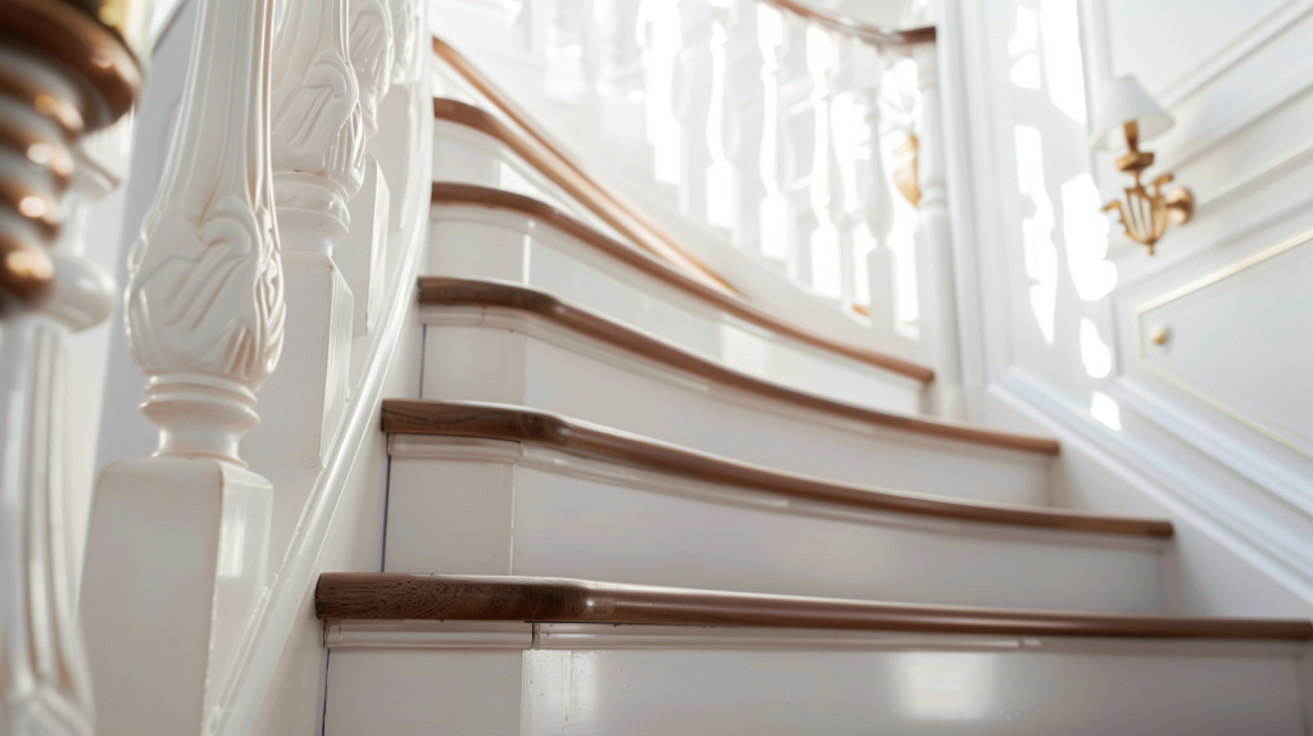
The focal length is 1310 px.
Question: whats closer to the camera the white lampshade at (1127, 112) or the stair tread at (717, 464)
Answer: the stair tread

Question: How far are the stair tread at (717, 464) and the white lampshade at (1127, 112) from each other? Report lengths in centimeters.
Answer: 106.2 cm

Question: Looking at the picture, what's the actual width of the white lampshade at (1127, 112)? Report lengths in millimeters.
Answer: 126 mm

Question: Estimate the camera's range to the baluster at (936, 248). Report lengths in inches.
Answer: 107.0 in

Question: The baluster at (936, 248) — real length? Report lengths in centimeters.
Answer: 77.4 cm

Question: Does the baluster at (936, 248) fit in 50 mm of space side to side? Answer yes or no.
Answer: no

